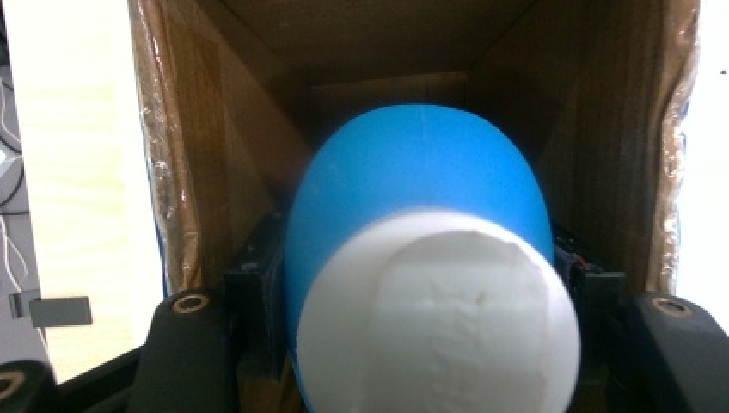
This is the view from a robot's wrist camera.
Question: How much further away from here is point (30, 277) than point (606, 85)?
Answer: 21.0 cm.

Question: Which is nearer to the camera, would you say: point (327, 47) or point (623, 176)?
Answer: Point (623, 176).

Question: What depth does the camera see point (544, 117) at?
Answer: 11.6 cm.

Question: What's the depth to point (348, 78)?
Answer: 21.0 cm.

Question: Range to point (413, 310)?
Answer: 5.5 cm.

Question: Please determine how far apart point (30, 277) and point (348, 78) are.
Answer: 29.8 cm.

